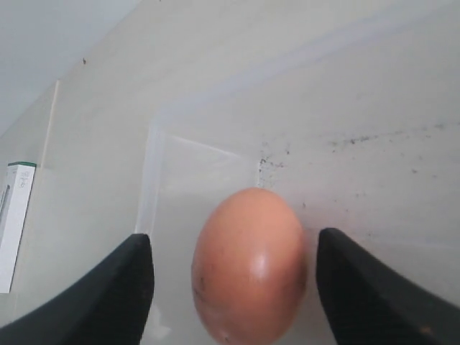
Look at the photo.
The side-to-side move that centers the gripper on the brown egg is 5 millimetres right.
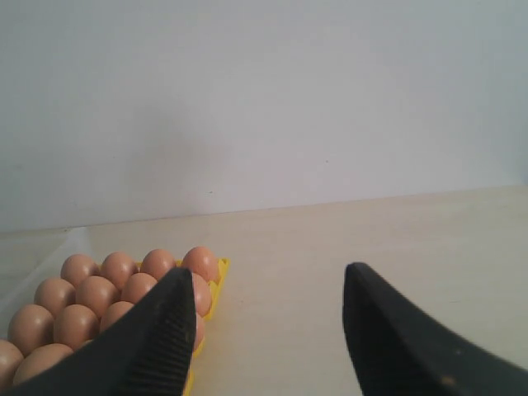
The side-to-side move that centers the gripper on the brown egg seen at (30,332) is 212 millimetres left.
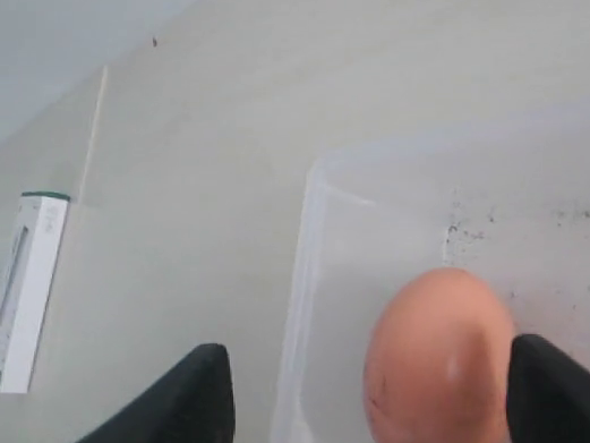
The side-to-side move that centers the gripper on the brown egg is 18 millimetres right.
